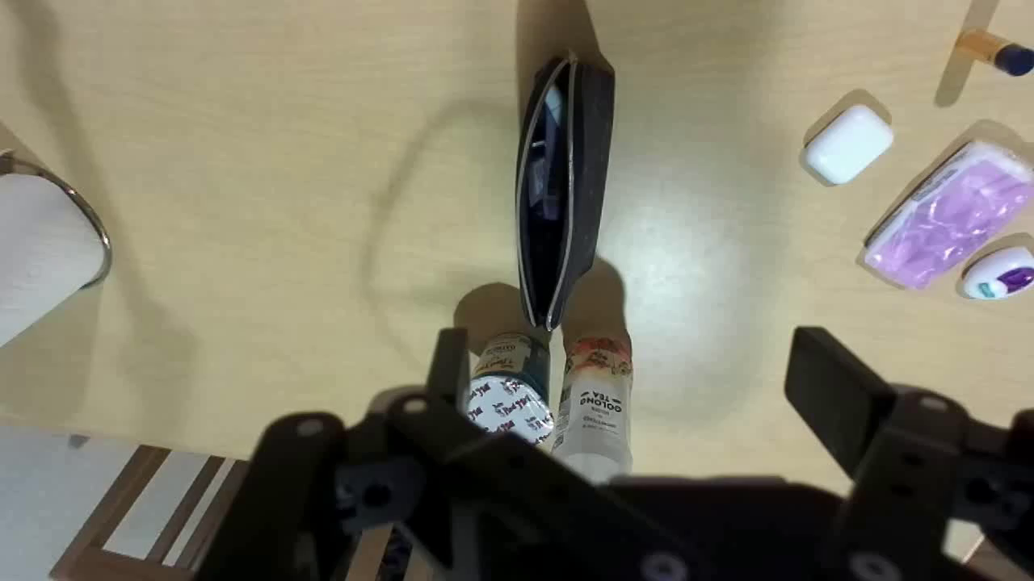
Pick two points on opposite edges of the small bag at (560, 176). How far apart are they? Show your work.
Real size ≈ 19.1 cm
Edge pixels: (543, 326), (575, 57)
Size in pixels = sqrt((575 - 543)^2 + (326 - 57)^2) = 271 px
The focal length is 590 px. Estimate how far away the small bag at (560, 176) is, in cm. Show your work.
Distance from the camera = focal length * real size / size in pixels = 590 * 19.1 / 271 = 41.6 cm
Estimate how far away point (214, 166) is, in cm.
55.5
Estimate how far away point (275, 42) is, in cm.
48.1
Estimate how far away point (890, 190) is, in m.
0.464
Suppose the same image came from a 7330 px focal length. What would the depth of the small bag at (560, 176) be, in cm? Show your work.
Distance from the camera = focal length * real size / size in pixels = 7330 * 19.1 / 271 = 516.6 cm
